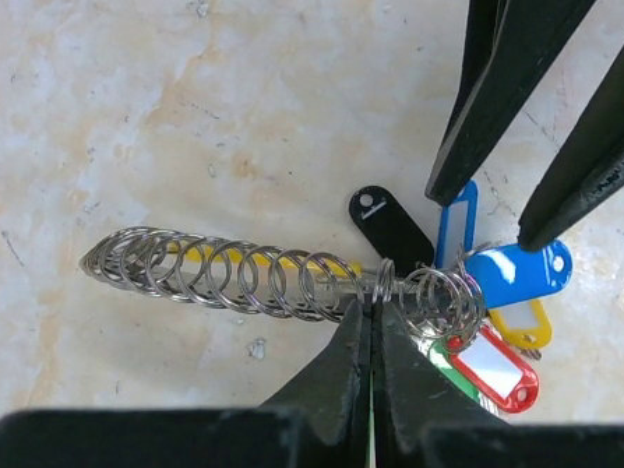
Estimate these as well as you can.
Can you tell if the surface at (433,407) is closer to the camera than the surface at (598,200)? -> yes
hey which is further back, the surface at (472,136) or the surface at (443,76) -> surface at (443,76)
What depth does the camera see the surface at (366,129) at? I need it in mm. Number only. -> 260
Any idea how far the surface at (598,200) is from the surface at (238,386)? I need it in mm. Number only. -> 173
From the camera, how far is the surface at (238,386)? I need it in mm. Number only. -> 238
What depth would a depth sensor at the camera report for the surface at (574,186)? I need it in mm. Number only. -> 113
